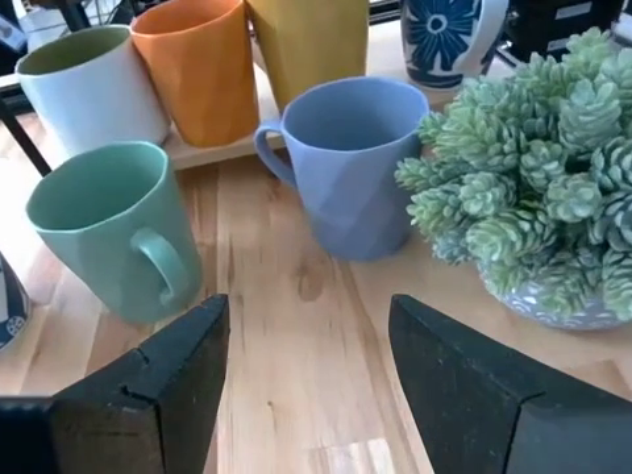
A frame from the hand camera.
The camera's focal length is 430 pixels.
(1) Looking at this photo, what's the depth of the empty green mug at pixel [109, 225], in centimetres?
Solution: 22 cm
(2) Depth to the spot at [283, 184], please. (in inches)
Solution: 15 in
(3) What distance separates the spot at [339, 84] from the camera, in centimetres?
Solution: 29 cm
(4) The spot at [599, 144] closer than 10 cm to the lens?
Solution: no
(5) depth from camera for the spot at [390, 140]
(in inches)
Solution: 12 in
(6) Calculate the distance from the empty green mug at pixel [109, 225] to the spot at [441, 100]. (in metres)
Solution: 0.28 m
